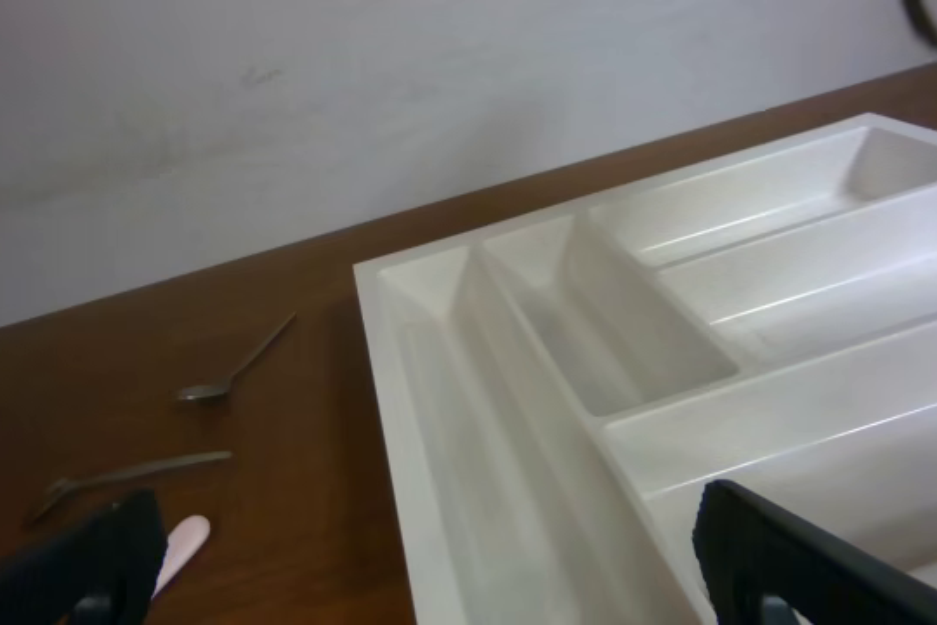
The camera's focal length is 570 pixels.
Is the metal spoon seen at (x=207, y=391) sitting left or right of the tray seen at (x=589, y=327) in the photo?
left
Would the gripper's fingertips pass the tray seen at (x=589, y=327) on a forward move of 0.17 m?
no
would the gripper's fingertips end up short of the metal spoon seen at (x=207, y=391) after going 0.1 m forward?
yes
